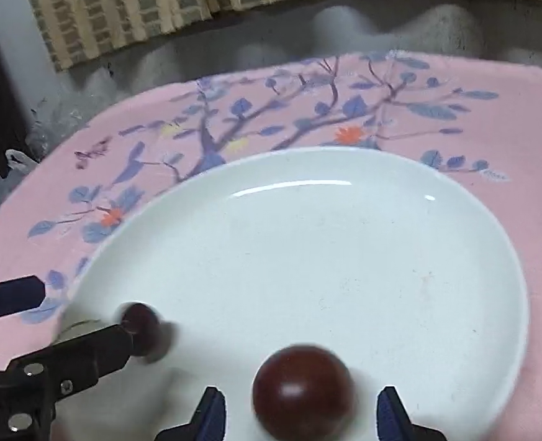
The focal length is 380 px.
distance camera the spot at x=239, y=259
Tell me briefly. 24.7 cm, roughly.
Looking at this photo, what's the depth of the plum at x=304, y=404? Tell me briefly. Depth: 12.5 cm.
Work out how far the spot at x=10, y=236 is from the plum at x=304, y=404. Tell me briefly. ~42.3 cm
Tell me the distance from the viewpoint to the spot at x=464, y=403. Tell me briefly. The camera is 12.1 cm from the spot at x=464, y=403.
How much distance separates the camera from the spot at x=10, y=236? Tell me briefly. I'd estimate 38.6 cm.
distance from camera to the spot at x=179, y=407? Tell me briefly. Estimated at 17.1 cm.
